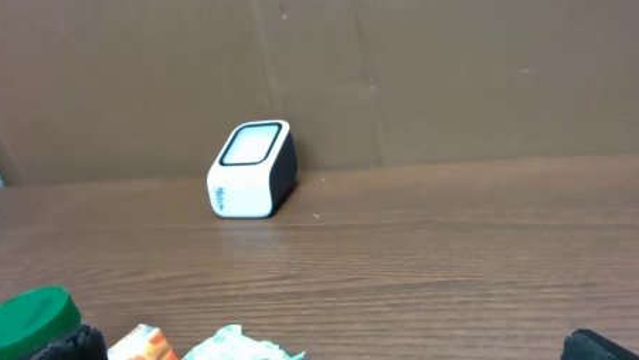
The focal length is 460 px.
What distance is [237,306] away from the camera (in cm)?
42.7

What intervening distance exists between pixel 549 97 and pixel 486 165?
112mm

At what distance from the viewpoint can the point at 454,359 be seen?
31.8 centimetres

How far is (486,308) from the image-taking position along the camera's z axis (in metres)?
0.358

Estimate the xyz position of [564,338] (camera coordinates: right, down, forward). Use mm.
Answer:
(173, 112, 314)

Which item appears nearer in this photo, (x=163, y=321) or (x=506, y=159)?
(x=163, y=321)

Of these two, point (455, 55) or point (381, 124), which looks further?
point (381, 124)

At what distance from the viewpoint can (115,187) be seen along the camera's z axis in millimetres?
808

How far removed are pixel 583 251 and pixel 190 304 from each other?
365mm

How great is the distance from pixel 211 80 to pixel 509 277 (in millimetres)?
510

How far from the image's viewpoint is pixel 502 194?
0.514 m

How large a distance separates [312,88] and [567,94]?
330 mm

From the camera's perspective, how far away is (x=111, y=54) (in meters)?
0.752

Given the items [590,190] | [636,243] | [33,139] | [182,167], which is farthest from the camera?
[33,139]

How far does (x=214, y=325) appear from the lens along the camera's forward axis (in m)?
0.410

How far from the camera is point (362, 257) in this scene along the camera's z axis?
1.506ft

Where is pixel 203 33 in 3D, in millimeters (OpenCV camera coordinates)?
(-167, -212, 673)

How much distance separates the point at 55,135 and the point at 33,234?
0.272 metres

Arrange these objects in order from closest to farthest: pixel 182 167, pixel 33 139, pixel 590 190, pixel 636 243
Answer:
pixel 636 243, pixel 590 190, pixel 182 167, pixel 33 139

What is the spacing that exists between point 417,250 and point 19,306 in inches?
13.10

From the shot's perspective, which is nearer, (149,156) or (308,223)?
(308,223)

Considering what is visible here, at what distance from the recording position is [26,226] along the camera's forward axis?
724mm

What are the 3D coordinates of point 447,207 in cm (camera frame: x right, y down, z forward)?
(14.5, 3.1, 51.3)
